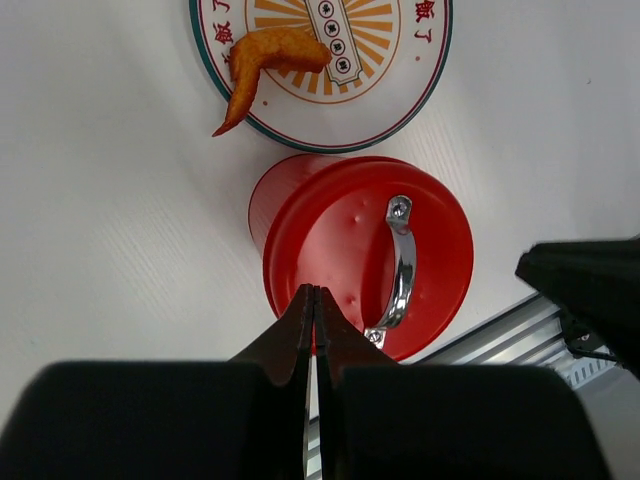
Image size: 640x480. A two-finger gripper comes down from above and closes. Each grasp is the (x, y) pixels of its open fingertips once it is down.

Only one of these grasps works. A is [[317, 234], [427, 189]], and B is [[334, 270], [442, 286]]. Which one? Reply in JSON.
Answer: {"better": "B", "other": "misses"}

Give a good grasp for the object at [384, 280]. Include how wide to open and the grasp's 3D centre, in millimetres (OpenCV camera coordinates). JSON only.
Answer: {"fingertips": [[360, 266], [422, 273]], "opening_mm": 33, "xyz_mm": [33, 13, 183]}

